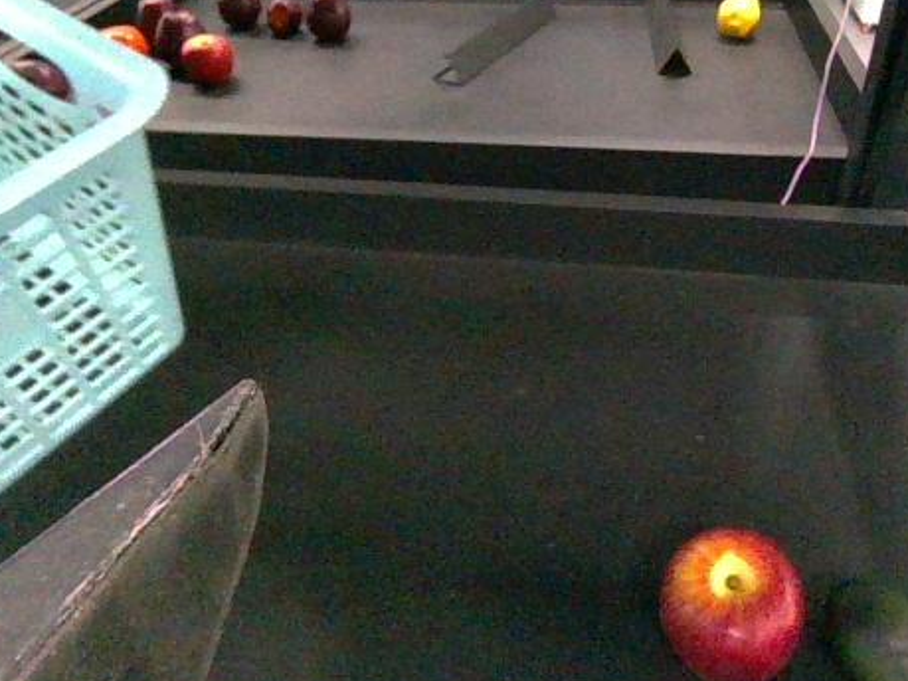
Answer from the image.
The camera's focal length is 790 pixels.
[request] Determine whether the green vegetable at x=891, y=644 is within 30 centimeters of the end-effector fingertips.
[reply] No.
